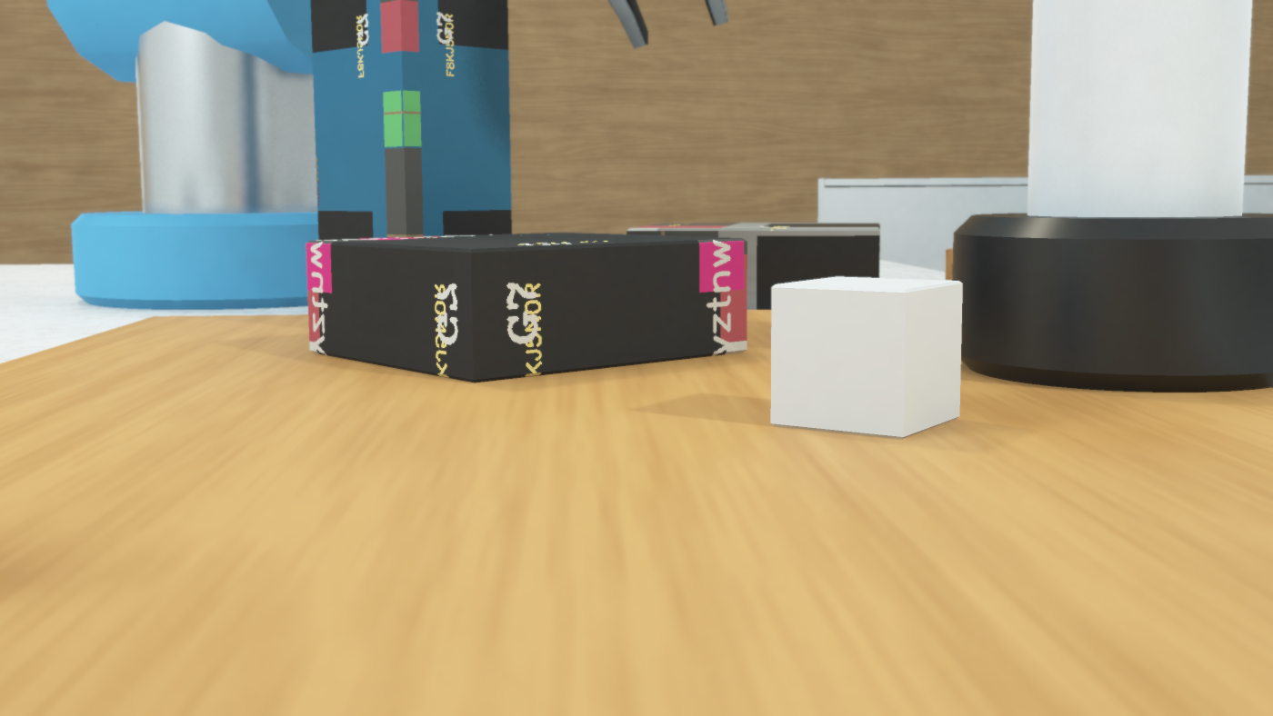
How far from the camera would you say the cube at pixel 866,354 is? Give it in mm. 232 mm
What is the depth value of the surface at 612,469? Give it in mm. 208 mm
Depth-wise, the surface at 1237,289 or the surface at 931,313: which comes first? the surface at 931,313
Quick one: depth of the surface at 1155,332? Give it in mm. 276 mm
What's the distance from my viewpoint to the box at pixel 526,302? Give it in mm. 306 mm
